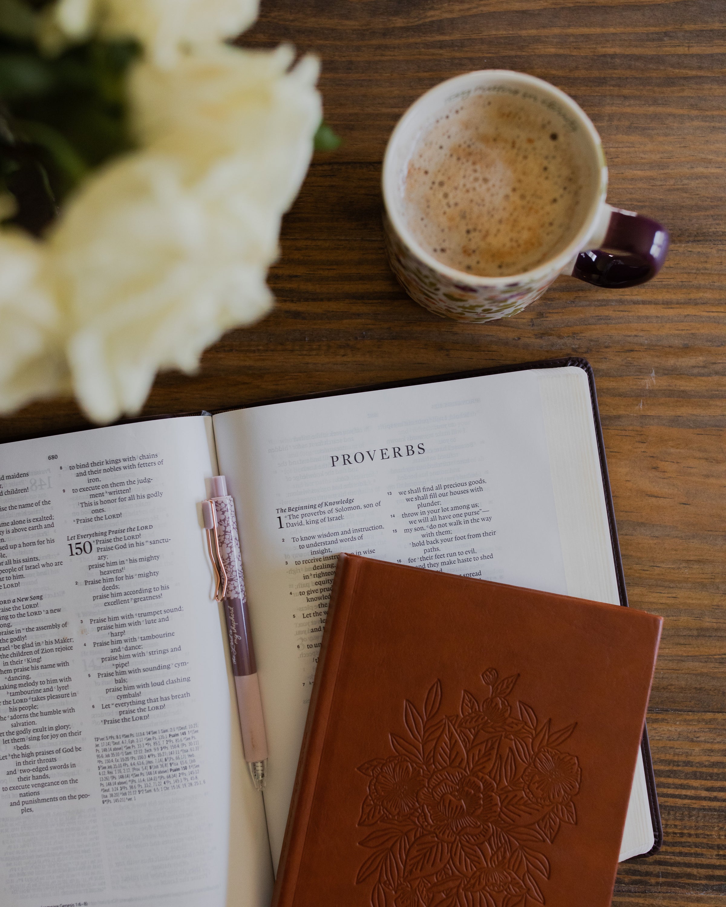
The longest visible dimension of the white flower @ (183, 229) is 103 mm.
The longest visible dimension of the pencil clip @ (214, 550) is 46 mm.
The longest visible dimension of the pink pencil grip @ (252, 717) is 40 mm.
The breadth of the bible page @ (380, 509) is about 157 mm.
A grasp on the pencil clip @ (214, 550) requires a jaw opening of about 5 mm.
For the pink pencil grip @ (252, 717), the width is 10 mm.
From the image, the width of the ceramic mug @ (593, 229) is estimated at 95 mm.
